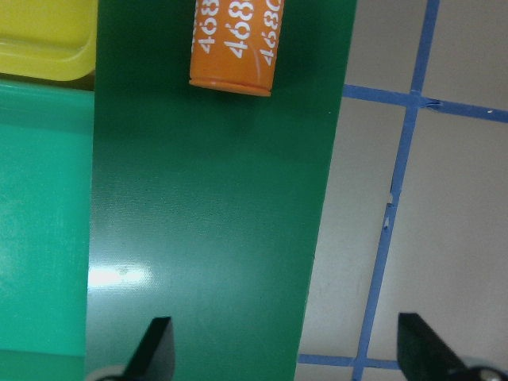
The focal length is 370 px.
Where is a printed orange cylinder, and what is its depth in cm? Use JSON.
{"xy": [235, 33], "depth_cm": 17.8}
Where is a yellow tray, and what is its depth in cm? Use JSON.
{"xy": [48, 36], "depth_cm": 27.5}
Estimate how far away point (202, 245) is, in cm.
24.5
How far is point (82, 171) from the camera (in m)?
0.296
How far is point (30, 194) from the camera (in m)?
0.298
